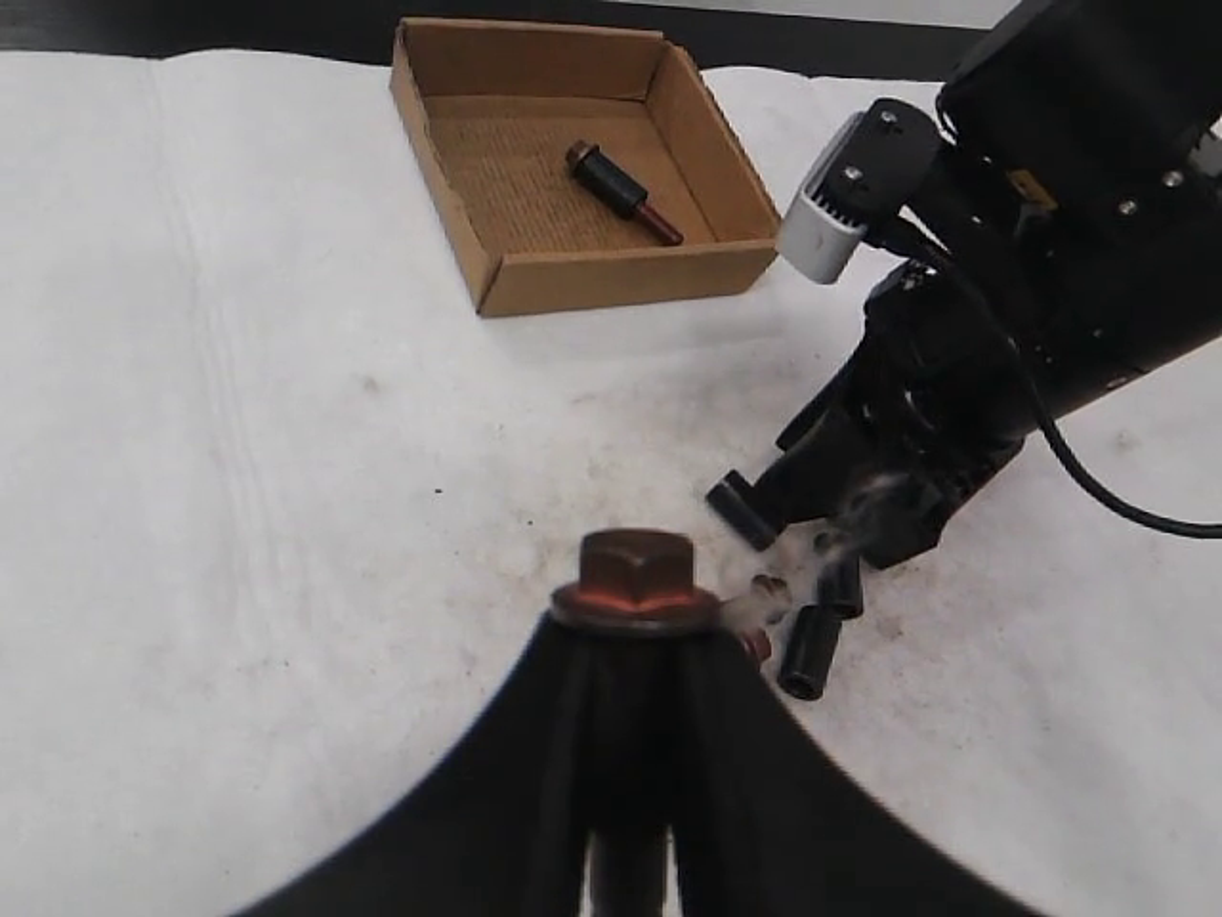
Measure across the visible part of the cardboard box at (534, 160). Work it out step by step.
Physical size ≈ 17.0 cm
Opposite edges: (420, 171), (740, 142)
Apparent size = √((740 − 420)² + (171 − 142)²) = 321 px
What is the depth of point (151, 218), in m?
0.392
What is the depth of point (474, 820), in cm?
7.2
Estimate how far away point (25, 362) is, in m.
0.340
